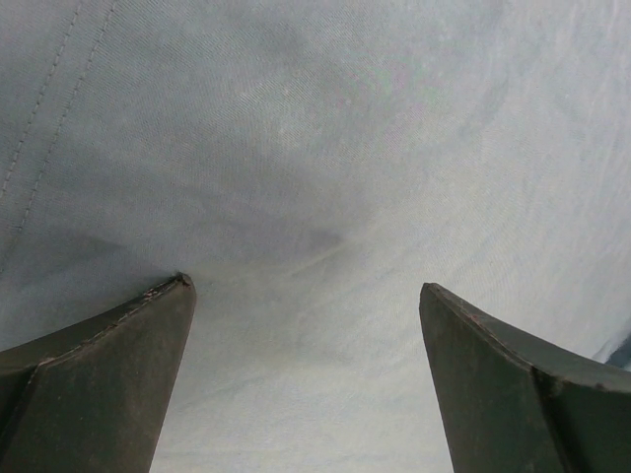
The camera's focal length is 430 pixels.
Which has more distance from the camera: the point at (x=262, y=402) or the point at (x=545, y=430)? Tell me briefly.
The farther one is the point at (x=262, y=402).
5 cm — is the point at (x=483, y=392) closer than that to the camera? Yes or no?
no
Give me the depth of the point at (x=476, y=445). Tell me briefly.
About 9.3 cm.
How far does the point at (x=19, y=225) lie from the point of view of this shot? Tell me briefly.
I'd say 11.6 cm.
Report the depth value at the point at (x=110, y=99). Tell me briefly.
11.7 cm from the camera.
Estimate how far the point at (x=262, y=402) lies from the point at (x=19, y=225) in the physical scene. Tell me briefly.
It's about 12.6 cm.
